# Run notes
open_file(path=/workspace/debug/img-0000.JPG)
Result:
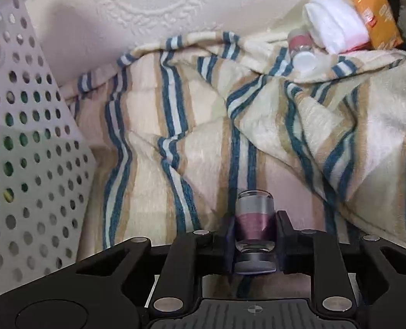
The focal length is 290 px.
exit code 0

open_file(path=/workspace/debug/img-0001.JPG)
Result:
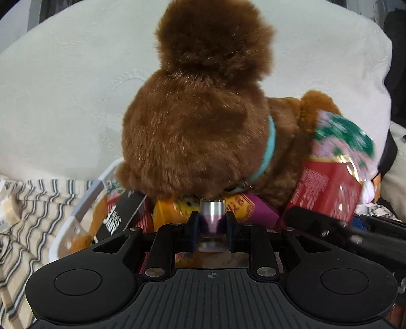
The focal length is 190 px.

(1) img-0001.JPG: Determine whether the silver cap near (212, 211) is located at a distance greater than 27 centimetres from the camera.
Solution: No.
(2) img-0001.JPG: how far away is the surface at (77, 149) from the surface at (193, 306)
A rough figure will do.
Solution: About 45 centimetres.
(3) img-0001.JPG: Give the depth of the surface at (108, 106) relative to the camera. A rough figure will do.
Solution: About 33 centimetres.
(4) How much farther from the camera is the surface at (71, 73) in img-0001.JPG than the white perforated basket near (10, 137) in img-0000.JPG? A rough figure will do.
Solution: 15 centimetres.
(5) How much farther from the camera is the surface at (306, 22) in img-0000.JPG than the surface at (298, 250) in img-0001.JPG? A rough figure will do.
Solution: 18 centimetres.
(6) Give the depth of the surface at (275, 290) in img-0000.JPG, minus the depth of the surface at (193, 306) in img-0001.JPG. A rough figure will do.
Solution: 8 centimetres.
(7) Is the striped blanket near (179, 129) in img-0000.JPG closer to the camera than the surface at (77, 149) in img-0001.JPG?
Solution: Yes.
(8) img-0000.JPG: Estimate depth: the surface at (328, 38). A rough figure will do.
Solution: About 23 centimetres.
